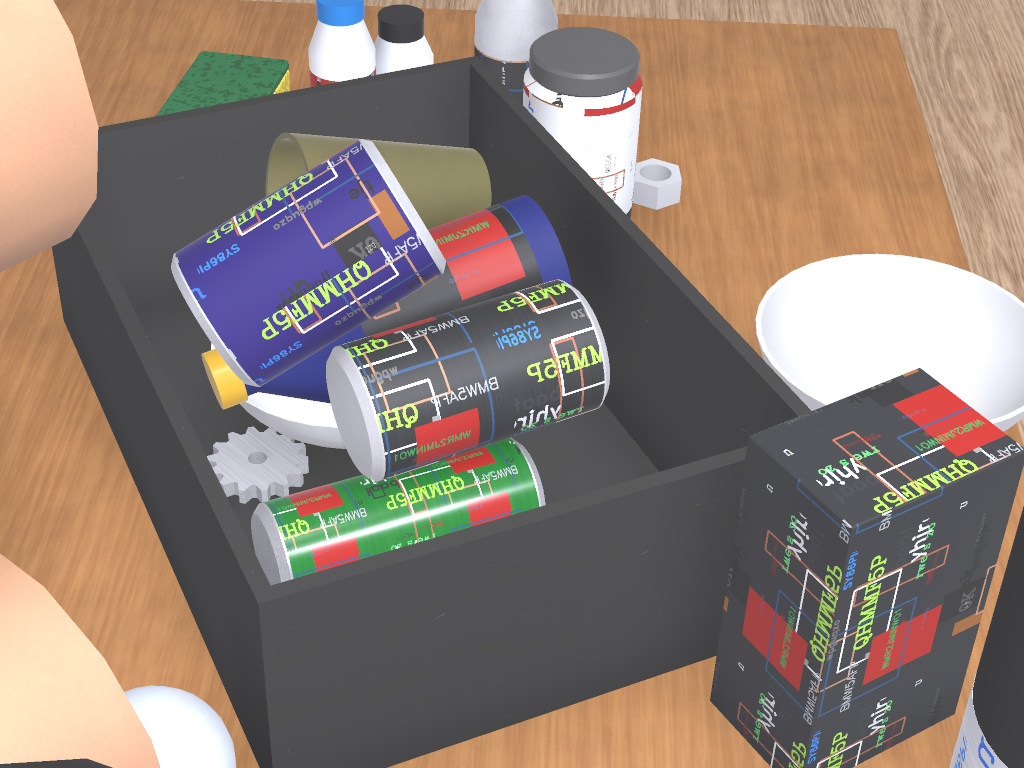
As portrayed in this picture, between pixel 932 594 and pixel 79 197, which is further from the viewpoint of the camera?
pixel 932 594

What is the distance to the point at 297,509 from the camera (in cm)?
79.1

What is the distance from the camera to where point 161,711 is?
2.230ft

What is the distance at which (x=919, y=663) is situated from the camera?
0.731 m

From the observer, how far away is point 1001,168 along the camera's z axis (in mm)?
2642

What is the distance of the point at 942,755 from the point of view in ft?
2.488

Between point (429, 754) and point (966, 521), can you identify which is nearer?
point (966, 521)

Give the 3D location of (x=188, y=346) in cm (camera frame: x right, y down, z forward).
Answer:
(-18.4, -2.1, 97.5)

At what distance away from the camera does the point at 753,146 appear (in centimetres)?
117.8

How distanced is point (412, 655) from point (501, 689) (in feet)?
0.187

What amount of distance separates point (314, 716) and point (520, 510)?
0.532 feet

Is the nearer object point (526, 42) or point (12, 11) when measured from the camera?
point (12, 11)

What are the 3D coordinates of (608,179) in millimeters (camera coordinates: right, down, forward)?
(59, -125, 1047)

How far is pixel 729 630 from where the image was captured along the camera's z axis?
74.4 centimetres

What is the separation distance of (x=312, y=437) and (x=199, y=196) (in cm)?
19.2

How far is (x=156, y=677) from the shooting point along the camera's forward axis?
781mm

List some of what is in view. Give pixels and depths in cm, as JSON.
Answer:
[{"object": "gear", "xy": [259, 464], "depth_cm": 88.3}]

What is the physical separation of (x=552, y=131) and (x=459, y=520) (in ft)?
1.020
